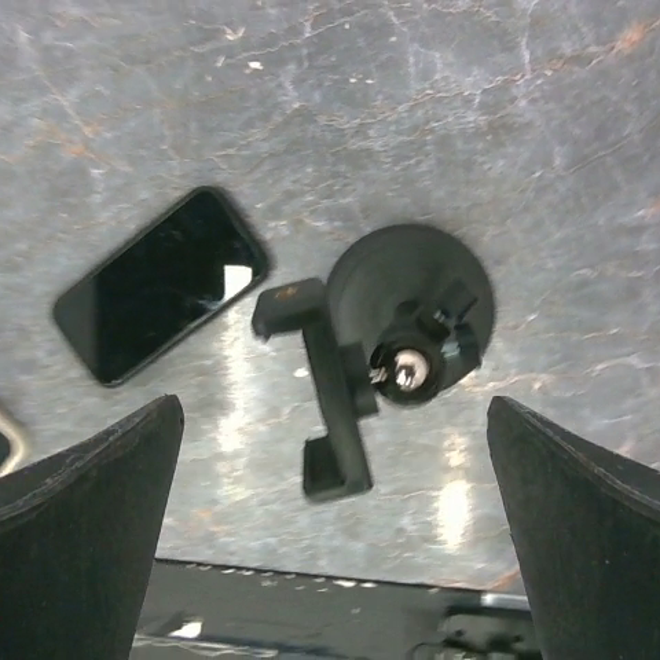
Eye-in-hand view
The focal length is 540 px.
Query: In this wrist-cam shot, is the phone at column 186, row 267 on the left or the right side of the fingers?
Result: For the phone at column 186, row 267, it's left.
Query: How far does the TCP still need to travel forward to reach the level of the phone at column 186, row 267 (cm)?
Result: Approx. 18.5 cm.
